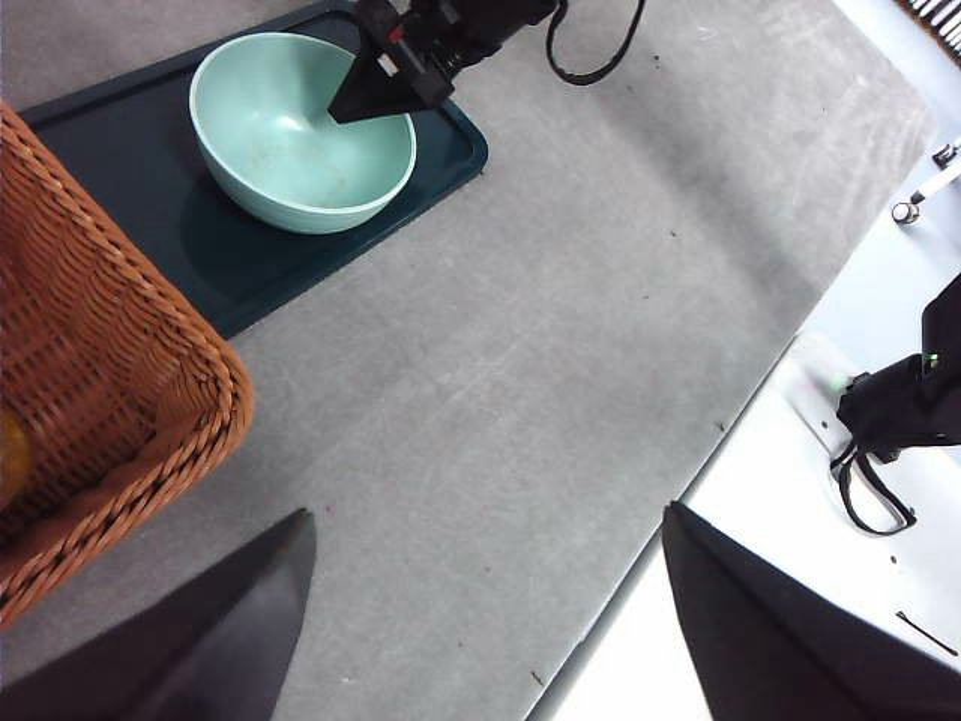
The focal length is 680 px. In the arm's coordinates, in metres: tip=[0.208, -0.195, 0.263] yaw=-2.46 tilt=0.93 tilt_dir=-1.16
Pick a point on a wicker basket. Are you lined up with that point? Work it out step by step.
Wicker basket: at (131, 397)
Where the gripper would land if lowered straight down: (321, 667)
Offset right in the image ≈ -0.106 m
Offset up in the image ≈ 0.113 m
Image right, in the arm's axes = (cos(yaw), sin(yaw)) = (cos(-2.46), sin(-2.46)) = (-0.777, -0.630)
Image up, in the arm's axes = (-sin(yaw), cos(yaw)) = (0.630, -0.777)
Move = offset right × image right + offset up × image up = -0.106 × (-0.777, -0.630) + 0.113 × (0.630, -0.777) = (0.154, -0.021) m
Target = tip + move = (0.208, -0.195) + (0.154, -0.021) = (0.362, -0.216) m
Distance to move = √(0.154² + (-0.021)²) = 0.155 m
Lined up (within 0.02 m)? 0.155 ≥ 0.02, so no
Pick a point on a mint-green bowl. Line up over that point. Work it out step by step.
Mint-green bowl: at (308, 173)
Where the gripper would land if lowered straight down: (321, 667)
Offset right in the image ≈ -0.044 m
Offset up in the image ≈ 0.278 m
Image right, in the arm's axes = (cos(yaw), sin(yaw)) = (cos(-2.46), sin(-2.46)) = (-0.777, -0.630)
Image up, in the arm's axes = (-sin(yaw), cos(yaw)) = (0.630, -0.777)
Move = offset right × image right + offset up × image up = -0.044 × (-0.777, -0.630) + 0.278 × (0.630, -0.777) = (0.209, -0.188) m
Target = tip + move = (0.208, -0.195) + (0.209, -0.188) = (0.417, -0.383) m
Distance to move = √(0.209² + (-0.188)²) = 0.281 m
Lined up already (within 0.02 m)? 0.281 ≥ 0.02, so no
